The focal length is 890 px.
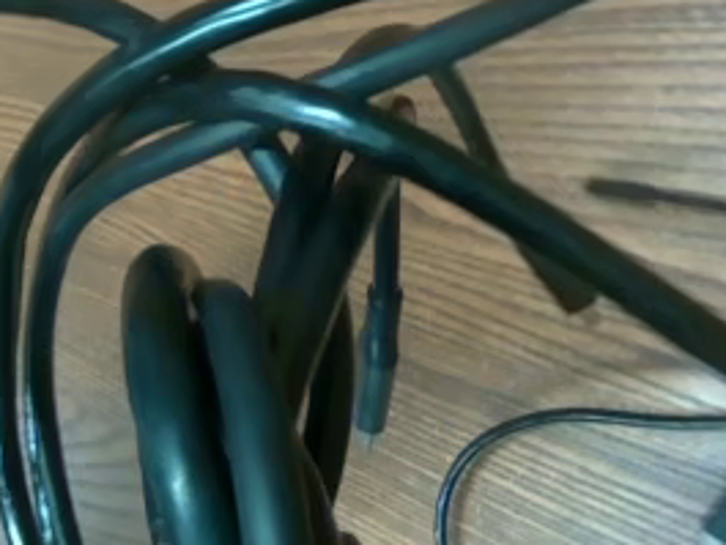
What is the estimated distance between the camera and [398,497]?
37.9cm

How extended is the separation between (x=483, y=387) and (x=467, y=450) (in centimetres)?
2.6

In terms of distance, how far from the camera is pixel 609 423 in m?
0.34

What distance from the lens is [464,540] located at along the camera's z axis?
14.21 inches

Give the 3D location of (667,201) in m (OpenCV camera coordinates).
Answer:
(0.110, -0.026, 0.332)

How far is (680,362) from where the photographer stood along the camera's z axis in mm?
325

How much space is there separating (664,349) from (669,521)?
0.06 meters

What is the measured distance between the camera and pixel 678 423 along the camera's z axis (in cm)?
32.3

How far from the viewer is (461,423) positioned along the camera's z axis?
367 millimetres

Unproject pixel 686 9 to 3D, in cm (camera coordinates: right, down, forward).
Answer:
(11.9, -9.7, 33.5)

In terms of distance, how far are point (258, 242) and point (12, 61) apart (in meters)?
0.25

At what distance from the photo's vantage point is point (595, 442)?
337 millimetres

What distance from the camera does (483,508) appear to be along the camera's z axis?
0.36 metres

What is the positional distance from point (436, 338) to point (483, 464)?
2.13 inches

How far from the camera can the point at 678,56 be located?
33.5 centimetres

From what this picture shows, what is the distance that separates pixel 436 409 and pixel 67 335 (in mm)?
241

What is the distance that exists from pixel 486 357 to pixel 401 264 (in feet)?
0.18

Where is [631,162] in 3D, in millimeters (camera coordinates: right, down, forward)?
(100, -41, 340)
